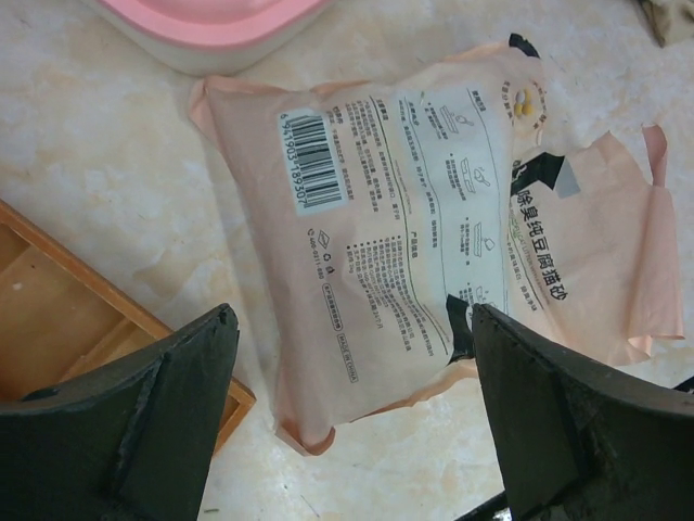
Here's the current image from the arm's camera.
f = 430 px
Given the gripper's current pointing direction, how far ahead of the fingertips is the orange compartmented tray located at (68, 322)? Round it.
Something like 0.06 metres.
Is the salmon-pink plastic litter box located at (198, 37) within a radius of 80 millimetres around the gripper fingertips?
No
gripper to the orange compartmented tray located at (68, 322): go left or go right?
That's left.
